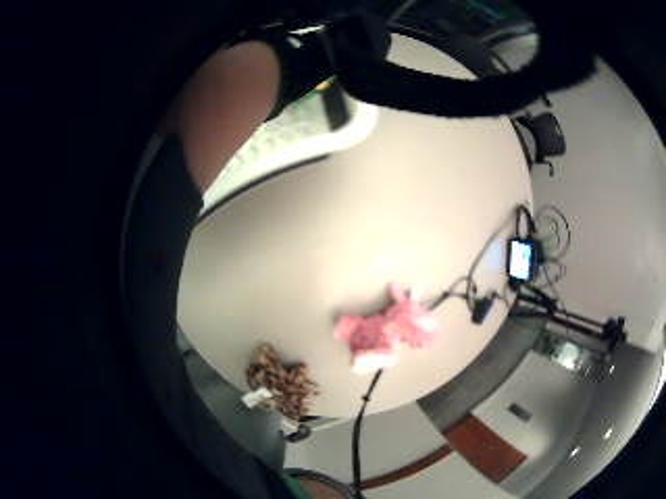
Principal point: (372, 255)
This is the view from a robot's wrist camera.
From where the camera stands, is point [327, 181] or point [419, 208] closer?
Point [327, 181]
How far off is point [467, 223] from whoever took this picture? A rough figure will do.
0.30m
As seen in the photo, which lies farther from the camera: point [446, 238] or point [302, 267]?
Point [446, 238]
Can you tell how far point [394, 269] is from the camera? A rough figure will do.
0.27m
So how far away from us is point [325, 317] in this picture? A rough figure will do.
0.24m
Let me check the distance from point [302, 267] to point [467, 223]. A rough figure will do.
0.33m
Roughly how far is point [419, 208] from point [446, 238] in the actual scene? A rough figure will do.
0.08m
